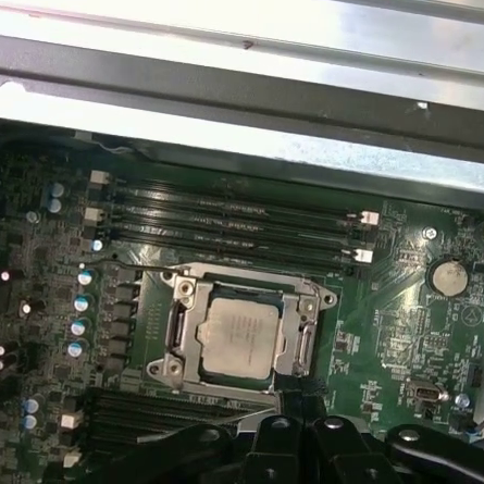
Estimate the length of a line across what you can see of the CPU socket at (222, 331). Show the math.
True span ≈ 8.4 cm
Endpoints: (169, 323), (313, 345)
Apparent span = √((313 − 169)² + (345 − 323)²) = 146 px
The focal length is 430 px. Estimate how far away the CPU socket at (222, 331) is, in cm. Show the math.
Distance from the camera = focal length × true span / apparent span = 430 × 8.4 / 146 = 24.7 cm
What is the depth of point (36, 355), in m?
0.251
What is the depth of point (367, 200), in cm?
25.1
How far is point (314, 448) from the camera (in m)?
0.113
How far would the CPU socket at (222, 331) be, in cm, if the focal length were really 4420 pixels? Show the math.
Distance from the camera = focal length × true span / apparent span = 4420 × 8.4 / 146 = 254.3 cm
